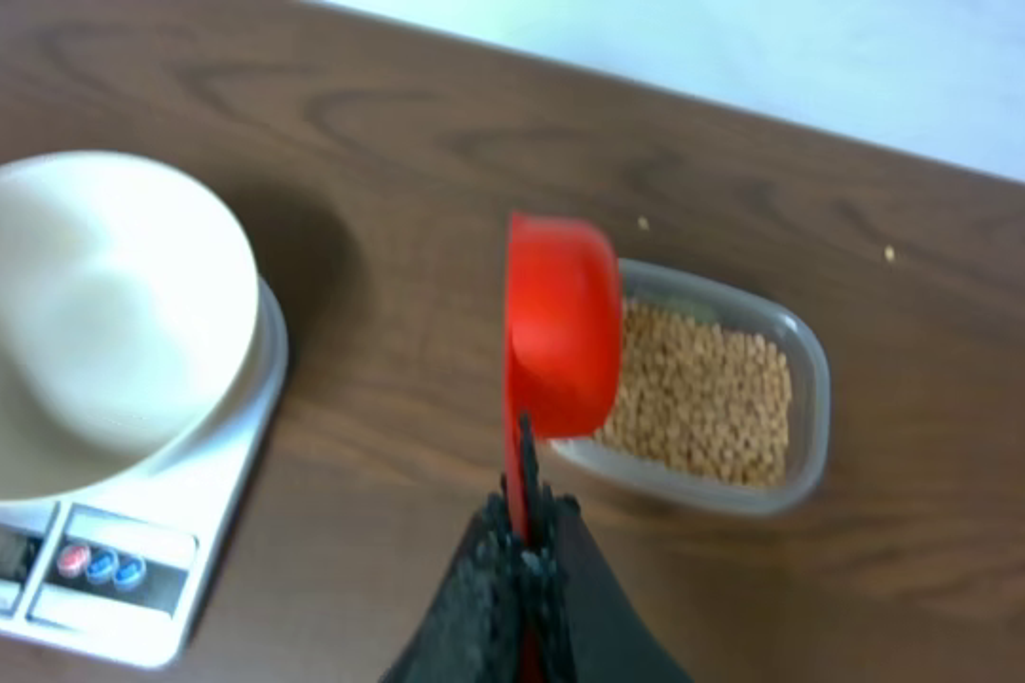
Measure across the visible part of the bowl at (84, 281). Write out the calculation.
Physical size ≈ 16.0 cm
Opposite edges: (81, 152), (81, 486)
Size in pixels = 486 - 152 = 334 px
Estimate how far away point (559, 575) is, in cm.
7.1
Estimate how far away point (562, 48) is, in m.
0.484
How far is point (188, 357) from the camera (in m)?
0.327
